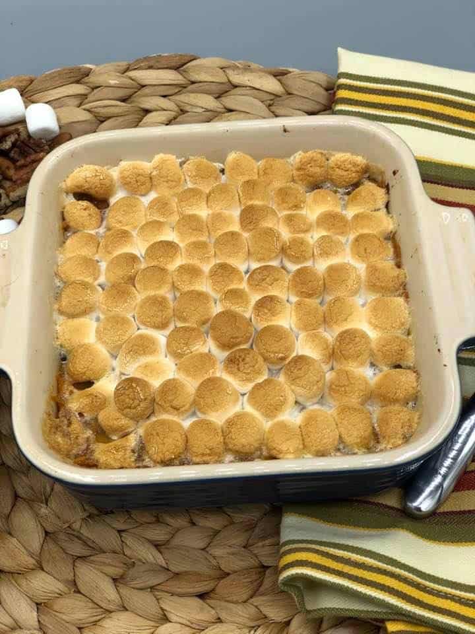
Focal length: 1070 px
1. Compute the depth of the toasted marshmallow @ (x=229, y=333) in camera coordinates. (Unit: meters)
Roughly 0.578 metres.
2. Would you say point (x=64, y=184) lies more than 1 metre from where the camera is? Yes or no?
No.
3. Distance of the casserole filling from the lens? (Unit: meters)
Roughly 0.583 metres.
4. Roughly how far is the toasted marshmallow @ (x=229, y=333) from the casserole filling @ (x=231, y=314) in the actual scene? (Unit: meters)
Roughly 0.012 metres.
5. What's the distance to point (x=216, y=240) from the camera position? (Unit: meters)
Roughly 0.614 metres.
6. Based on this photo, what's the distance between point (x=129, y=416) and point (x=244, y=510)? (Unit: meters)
Roughly 0.089 metres.
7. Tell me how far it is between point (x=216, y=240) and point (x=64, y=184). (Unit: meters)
Roughly 0.099 metres.
